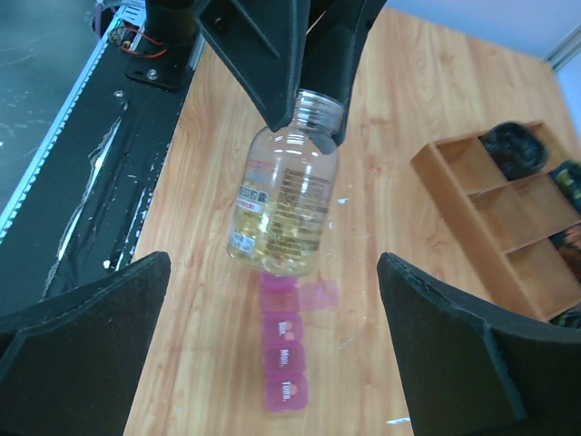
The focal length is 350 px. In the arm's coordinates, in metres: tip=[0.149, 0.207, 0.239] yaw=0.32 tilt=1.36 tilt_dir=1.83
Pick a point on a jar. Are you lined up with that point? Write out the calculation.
Jar: pixel (281, 211)
Spot straight below the gripper: (214, 341)
Gap right in the picture ≈ 0.008 m
Gap up in the picture ≈ 0.032 m
Picture right, in the arm's axes = (cos(yaw), sin(yaw)) = (cos(0.32), sin(0.32)) = (0.949, 0.315)
Picture up, in the arm's axes = (-sin(yaw), cos(yaw)) = (-0.315, 0.949)
Move = gap right × picture right + gap up × picture up = 0.008 × (0.949, 0.315) + 0.032 × (-0.315, 0.949) = (-0.002, 0.033) m
Goal = tip + move = (0.149, 0.207) + (-0.002, 0.033) = (0.147, 0.240) m
Distance to move = √((-0.002)² + 0.033²) = 0.033 m
Lined up (within 0.02 m)? 0.033 ≥ 0.02, so no
